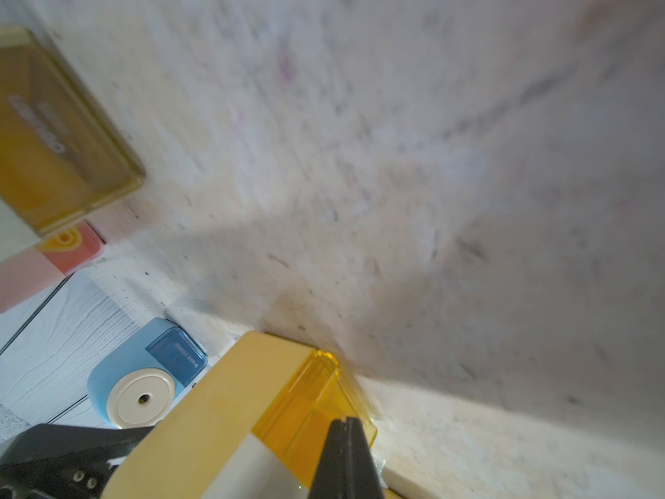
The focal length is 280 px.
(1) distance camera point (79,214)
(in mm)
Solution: 91
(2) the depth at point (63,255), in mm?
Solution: 208
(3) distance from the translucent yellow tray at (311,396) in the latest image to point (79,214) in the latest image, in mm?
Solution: 92
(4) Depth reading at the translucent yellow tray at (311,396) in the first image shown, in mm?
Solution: 98
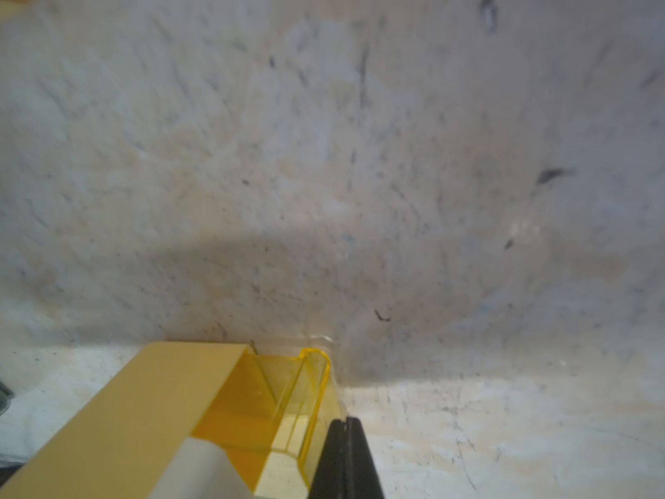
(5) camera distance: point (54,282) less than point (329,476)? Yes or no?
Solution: no
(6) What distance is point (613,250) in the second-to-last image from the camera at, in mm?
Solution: 34
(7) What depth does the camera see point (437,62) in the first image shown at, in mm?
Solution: 34
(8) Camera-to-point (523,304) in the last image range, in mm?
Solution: 66
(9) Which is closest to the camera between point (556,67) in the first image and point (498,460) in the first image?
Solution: point (556,67) in the first image
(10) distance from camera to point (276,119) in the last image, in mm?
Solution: 61
